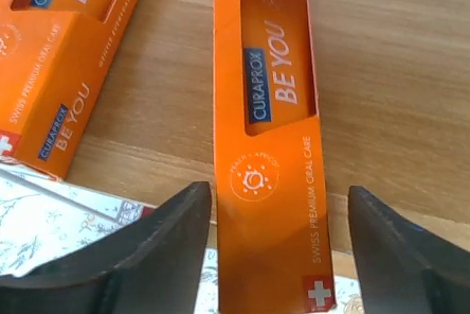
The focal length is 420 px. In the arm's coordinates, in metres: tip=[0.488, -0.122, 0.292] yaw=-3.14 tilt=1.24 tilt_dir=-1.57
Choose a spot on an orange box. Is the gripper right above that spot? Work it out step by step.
Orange box: at (270, 173)
Going straight down, the gripper lands at: (277, 193)
Offset right in the picture ~ -0.002 m
Offset up in the picture ~ 0.002 m
Picture right, in the arm's axes = (cos(yaw), sin(yaw)) = (cos(-3.14), sin(-3.14)) = (-1.000, -0.002)
Picture up, in the arm's axes = (-sin(yaw), cos(yaw)) = (0.002, -1.000)
Move = offset right * picture right + offset up * picture up = -0.002 * (-1.000, -0.002) + 0.002 * (0.002, -1.000) = (0.002, -0.002) m
Target = tip + move = (0.488, -0.122) + (0.002, -0.002) = (0.490, -0.124) m
Distance to move = sqrt(0.002**2 + (-0.002)**2) = 0.003 m
Lined up (within 0.02 m)? 0.003 < 0.02, so yes
